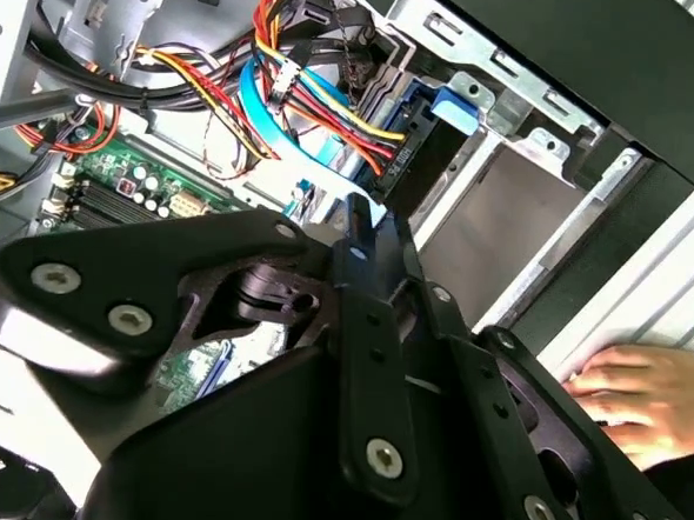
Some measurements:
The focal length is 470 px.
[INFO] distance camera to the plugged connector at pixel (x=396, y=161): 16.8 cm
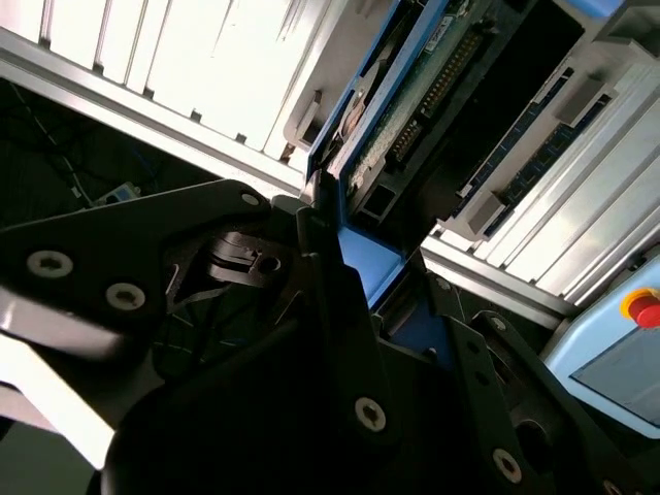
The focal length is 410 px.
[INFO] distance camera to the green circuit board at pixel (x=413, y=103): 11.9 cm
